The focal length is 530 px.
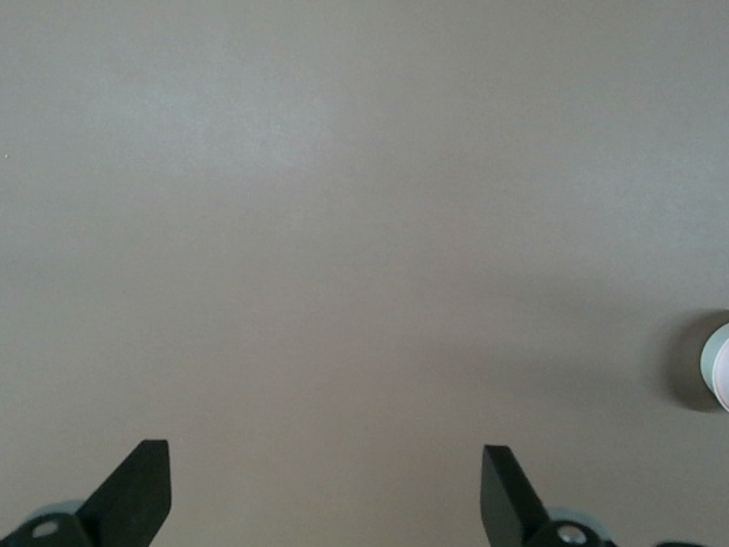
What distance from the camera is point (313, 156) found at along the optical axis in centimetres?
59.5

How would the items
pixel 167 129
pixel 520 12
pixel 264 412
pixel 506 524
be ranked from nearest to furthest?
1. pixel 506 524
2. pixel 520 12
3. pixel 167 129
4. pixel 264 412

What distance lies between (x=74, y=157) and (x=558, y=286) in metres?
0.58

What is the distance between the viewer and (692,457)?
0.61 m

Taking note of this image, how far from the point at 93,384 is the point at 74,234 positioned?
0.19m

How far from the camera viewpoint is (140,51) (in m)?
0.59

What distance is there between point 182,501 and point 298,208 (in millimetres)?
399

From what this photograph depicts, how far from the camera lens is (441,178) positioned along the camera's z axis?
59.0 cm

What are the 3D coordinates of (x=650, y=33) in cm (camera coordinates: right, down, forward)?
(30.1, -25.3, 55.6)

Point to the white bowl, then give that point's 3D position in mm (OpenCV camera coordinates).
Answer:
(728, 367), at (374, 96, 544)

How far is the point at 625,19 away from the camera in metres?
0.56

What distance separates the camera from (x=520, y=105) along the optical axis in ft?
1.89

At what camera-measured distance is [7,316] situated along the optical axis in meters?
0.64

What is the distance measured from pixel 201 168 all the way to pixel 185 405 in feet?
0.94

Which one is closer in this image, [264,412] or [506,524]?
[506,524]

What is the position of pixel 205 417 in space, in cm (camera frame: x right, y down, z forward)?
(-19.5, 17.7, 64.6)

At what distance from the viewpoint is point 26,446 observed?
2.187 feet
